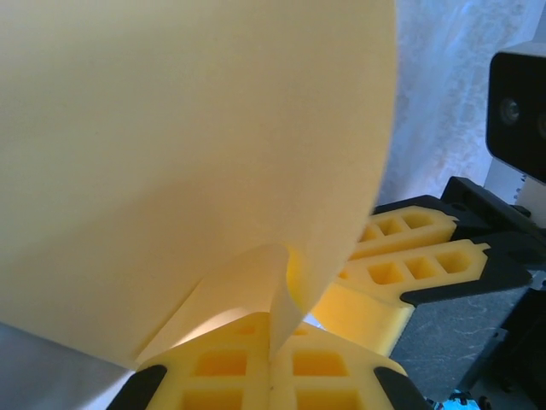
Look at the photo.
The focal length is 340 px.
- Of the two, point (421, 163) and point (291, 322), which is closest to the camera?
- Point (291, 322)
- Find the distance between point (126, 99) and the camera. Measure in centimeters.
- 6.2 centimeters
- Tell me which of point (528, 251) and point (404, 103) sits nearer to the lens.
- Point (528, 251)
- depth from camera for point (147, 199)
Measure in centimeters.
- 7.1 centimeters
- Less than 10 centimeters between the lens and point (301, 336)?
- Yes
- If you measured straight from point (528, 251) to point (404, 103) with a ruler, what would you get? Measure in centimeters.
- 9.7 centimeters
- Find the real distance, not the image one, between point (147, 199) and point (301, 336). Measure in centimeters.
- 4.5 centimeters
